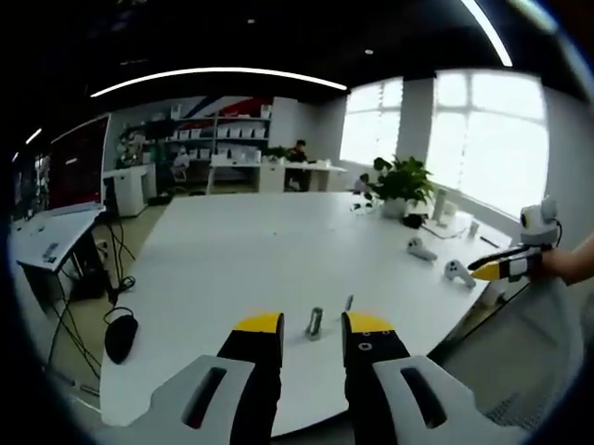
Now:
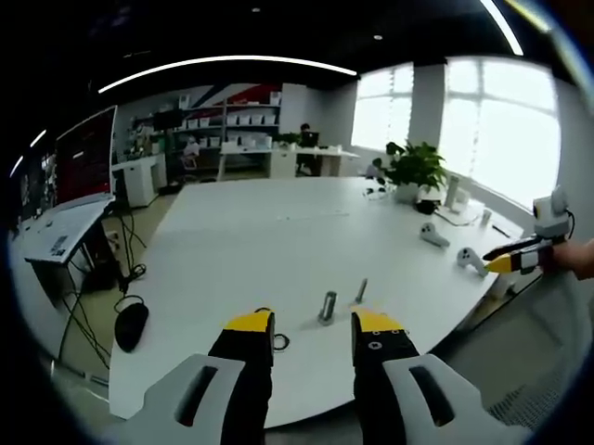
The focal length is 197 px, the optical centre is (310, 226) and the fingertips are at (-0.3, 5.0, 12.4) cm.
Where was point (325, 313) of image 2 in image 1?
[312, 328]
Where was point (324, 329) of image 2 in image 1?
[311, 344]
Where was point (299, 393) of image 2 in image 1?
[294, 405]
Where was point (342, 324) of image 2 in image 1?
[329, 338]
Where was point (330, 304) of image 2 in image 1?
[317, 320]
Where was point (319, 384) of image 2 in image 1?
[310, 395]
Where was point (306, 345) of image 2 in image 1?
[295, 359]
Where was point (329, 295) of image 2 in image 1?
[316, 311]
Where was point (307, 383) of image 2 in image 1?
[298, 395]
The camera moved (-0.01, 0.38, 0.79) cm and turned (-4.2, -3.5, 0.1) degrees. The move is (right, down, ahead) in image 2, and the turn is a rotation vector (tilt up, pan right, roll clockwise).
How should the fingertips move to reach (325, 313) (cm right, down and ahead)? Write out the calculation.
Same point in image 1: (312, 328)
Lens distortion: small
Without the rotation = (312, 328) rotated by (4.2, 3.5, -0.1) degrees = (324, 311)
Parallax in y = 311 − 313 = -2 px, too small to triangulate
Depth by eye ≈ 31.3 cm
Right of the camera ≈ 2.6 cm
Down from the camera ≈ 14.9 cm
Offset = (right, down, depth) − fingertips = (2.6, 14.9, 31.3) − (-0.3, 5.0, 12.4) = (2.9, 9.9, 18.9) cm
Between the fingers? no
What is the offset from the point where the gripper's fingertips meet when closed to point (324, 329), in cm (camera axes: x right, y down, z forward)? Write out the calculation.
Same point in image 1: (311, 344)
Lens distortion: too large to triangulate
Depth by eye ≈ 31.0 cm
Right of the camera ≈ 2.4 cm
Down from the camera ≈ 17.9 cm
Offset = (right, down, depth) − fingertips = (2.4, 17.9, 31.0) − (-0.3, 5.0, 12.4) = (2.7, 12.9, 18.6) cm
Between the fingers? no
